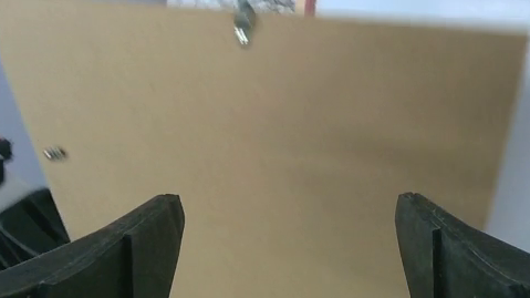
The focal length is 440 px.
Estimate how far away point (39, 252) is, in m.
0.35
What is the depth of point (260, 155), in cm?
23.2
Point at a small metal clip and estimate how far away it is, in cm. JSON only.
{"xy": [243, 20], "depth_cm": 19.8}
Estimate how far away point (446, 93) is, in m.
0.18
